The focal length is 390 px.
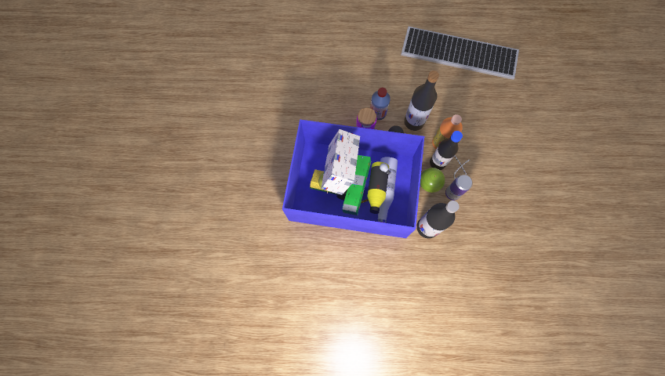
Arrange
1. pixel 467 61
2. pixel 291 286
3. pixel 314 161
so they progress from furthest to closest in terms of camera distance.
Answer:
pixel 467 61 → pixel 314 161 → pixel 291 286

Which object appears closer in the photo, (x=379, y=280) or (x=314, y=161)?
(x=379, y=280)

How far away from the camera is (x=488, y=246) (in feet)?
4.215

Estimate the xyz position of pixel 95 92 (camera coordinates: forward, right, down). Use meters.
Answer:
(1.471, -0.904, -0.363)

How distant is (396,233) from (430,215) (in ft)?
0.505

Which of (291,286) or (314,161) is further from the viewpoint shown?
(314,161)

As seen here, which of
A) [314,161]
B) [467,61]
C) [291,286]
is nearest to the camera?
[291,286]

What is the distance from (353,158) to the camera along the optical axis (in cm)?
113.5

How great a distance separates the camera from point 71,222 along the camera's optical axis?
1.327 metres

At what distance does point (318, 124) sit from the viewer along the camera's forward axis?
1245mm

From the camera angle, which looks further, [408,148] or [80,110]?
[80,110]

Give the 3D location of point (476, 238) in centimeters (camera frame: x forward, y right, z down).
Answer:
(129.3, 48.2, 16.9)

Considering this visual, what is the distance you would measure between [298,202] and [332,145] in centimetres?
25.6

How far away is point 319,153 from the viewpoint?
1385mm

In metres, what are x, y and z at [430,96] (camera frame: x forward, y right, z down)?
(1.203, 0.304, -0.285)

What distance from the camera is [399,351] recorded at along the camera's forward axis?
1.197 meters

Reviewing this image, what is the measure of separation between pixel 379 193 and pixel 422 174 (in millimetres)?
194

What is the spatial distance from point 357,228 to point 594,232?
799 millimetres

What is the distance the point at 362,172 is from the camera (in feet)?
4.042

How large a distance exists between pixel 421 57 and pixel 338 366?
1138 millimetres

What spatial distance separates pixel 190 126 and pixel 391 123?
0.740 m

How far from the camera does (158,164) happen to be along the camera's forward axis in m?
1.384

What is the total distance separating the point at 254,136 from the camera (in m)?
1.410
